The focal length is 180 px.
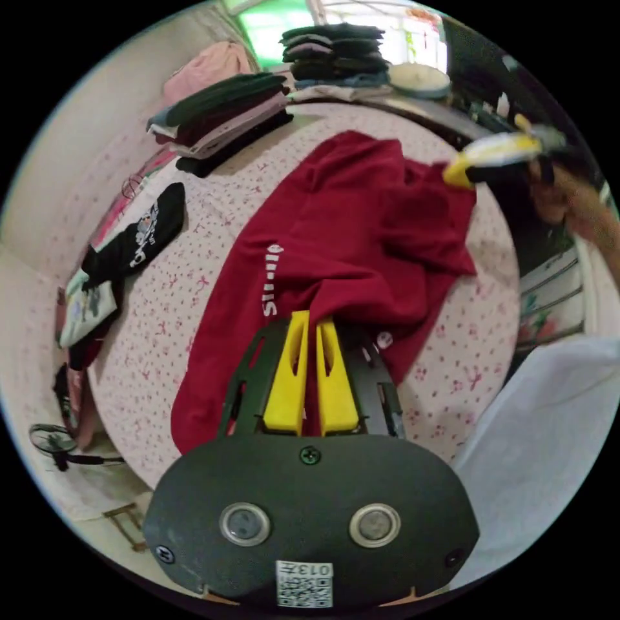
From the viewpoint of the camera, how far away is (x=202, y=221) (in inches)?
12.72

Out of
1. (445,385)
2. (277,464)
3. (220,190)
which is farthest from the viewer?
(220,190)

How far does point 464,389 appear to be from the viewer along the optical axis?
0.175 metres

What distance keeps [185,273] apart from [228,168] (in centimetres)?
33.6

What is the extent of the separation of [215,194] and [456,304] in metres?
0.536

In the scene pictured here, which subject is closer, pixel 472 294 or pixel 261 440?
pixel 261 440

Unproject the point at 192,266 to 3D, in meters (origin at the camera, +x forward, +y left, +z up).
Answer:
(0.290, 0.227, 0.091)

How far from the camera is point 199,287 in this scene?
0.896 feet

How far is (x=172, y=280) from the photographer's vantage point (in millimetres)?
293

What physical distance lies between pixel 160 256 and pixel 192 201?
0.171m

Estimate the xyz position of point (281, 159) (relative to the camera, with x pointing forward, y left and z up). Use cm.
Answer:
(34.0, 7.4, 37.4)

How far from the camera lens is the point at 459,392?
17.6 centimetres

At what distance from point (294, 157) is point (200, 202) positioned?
252 millimetres

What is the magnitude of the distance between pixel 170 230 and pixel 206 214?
3.96 inches

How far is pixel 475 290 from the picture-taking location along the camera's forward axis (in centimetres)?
20.3

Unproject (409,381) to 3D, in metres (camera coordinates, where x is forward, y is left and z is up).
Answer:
(0.193, -0.117, -0.080)

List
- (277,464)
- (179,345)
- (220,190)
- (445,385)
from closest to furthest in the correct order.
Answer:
1. (277,464)
2. (445,385)
3. (179,345)
4. (220,190)

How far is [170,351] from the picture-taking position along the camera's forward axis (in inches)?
10.06

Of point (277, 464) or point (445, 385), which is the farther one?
point (445, 385)

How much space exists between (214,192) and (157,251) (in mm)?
197

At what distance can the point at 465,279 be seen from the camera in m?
0.210

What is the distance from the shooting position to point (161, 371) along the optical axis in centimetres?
25.1

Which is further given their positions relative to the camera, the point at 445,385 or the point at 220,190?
the point at 220,190
